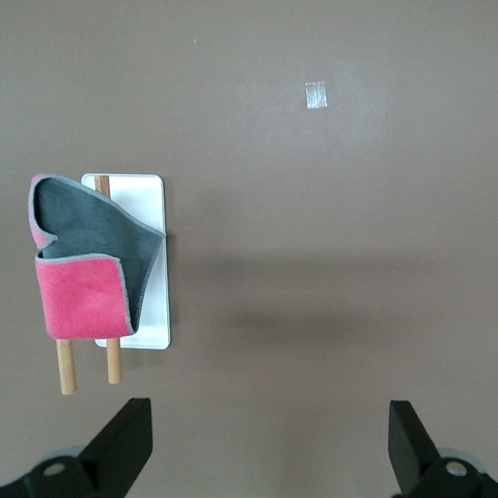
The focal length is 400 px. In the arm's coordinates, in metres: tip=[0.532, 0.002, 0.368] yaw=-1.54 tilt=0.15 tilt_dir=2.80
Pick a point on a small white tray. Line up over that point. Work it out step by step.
Small white tray: at (136, 192)
Spot straight below the gripper: (305, 235)
Error right in the picture ≈ -0.221 m
Error up in the picture ≈ 0.060 m
Picture right, in the arm's axes = (cos(yaw), sin(yaw)) = (cos(-1.54), sin(-1.54)) = (0.031, -1.000)
Picture up, in the arm's axes = (-sin(yaw), cos(yaw)) = (1.000, 0.031)
Move = error right · picture right + error up · picture up = -0.221 · (0.031, -1.000) + 0.060 · (1.000, 0.031) = (0.053, 0.223) m
Goal = tip + move = (0.532, 0.002) + (0.053, 0.223) = (0.585, 0.225) m
Distance to move = √(0.053² + 0.223²) = 0.229 m
Lined up already (within 0.02 m)? 0.229 ≥ 0.02, so no
